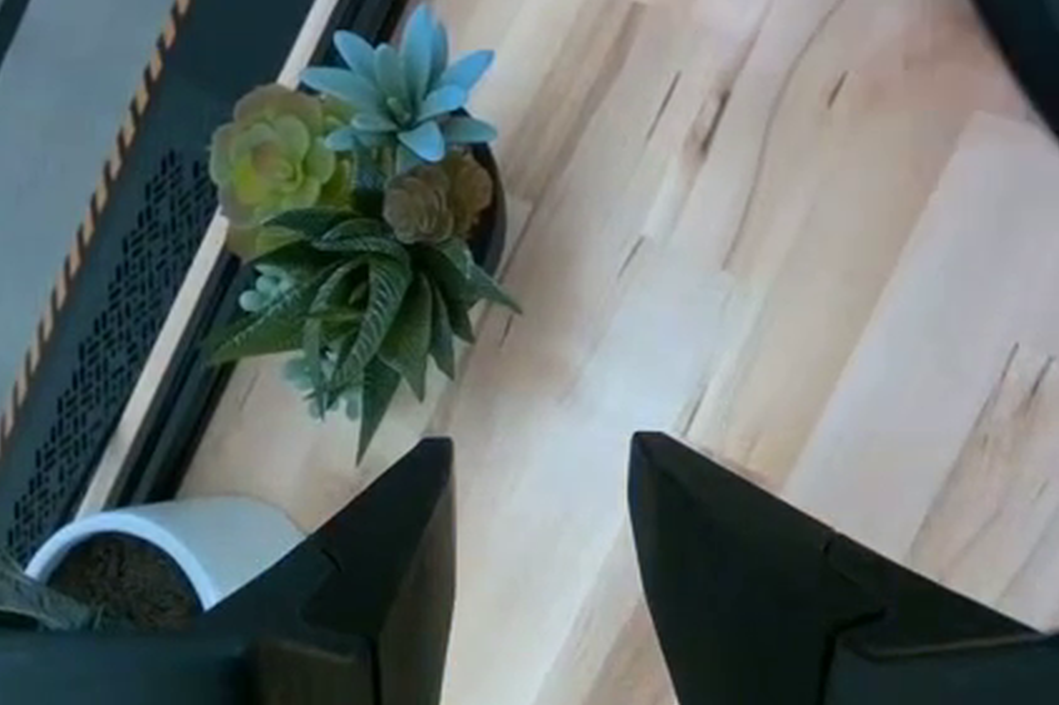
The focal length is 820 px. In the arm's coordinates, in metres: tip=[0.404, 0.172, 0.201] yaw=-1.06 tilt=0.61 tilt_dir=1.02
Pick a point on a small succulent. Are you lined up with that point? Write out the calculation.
Small succulent: pixel (402, 91)
Spot straight below the gripper: (674, 475)
Offset right in the image ≈ -0.069 m
Offset up in the image ≈ 0.118 m
Image right, in the arm's axes = (cos(yaw), sin(yaw)) = (cos(-1.06), sin(-1.06)) = (0.489, -0.872)
Image up, in the arm's axes = (-sin(yaw), cos(yaw)) = (0.872, 0.489)
Move = offset right * image right + offset up * image up = -0.069 * (0.489, -0.872) + 0.118 * (0.872, 0.489) = (0.069, 0.118) m
Target = tip + move = (0.404, 0.172) + (0.069, 0.118) = (0.473, 0.290) m
Distance to move = sqrt(0.069^2 + 0.118^2) = 0.137 m
Lined up (within 0.02 m)? 0.137 >= 0.02, so no
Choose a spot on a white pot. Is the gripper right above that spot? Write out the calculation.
White pot: pixel (224, 535)
Spot straight below the gripper: (674, 475)
Offset right in the image ≈ -0.164 m
Offset up in the image ≈ -0.022 m
Image right, in the arm's axes = (cos(yaw), sin(yaw)) = (cos(-1.06), sin(-1.06)) = (0.489, -0.872)
Image up, in the arm's axes = (-sin(yaw), cos(yaw)) = (0.872, 0.489)
Move = offset right * image right + offset up * image up = -0.164 * (0.489, -0.872) + (-0.022) * (0.872, 0.489) = (-0.099, 0.132) m
Target = tip + move = (0.404, 0.172) + (-0.099, 0.132) = (0.305, 0.304) m
Distance to move = sqrt((-0.099)^2 + 0.132^2) = 0.165 m
Lined up (within 0.02 m)? 0.165 >= 0.02, so no
